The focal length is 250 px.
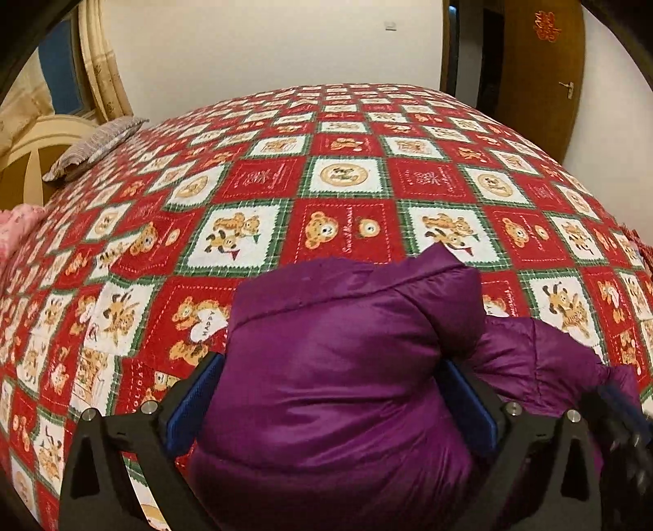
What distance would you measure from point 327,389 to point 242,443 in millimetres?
35

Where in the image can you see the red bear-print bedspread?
(347, 175)

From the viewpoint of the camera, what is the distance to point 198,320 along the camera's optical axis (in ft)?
0.51

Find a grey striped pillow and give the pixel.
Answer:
(96, 147)

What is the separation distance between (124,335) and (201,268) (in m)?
0.09

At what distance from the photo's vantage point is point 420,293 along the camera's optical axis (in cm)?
8.2

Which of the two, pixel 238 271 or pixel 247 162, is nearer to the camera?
pixel 238 271

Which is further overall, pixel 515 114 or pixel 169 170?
pixel 515 114

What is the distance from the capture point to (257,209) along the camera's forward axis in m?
0.23

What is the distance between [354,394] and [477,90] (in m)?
4.37

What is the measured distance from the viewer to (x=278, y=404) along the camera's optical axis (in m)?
0.07

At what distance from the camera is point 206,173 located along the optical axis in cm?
29.4

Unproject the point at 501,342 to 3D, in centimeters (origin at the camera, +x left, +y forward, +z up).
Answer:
(-9.3, 11.1, -3.2)

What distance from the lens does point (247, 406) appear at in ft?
0.24

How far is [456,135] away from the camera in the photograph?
1.198ft

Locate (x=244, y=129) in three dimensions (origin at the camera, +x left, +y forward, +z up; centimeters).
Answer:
(17.7, 43.2, 31.9)

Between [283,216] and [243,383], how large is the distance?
16.9 centimetres

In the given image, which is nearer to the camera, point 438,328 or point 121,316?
point 438,328

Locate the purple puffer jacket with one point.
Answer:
[347, 368]

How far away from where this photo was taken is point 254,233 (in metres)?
0.21
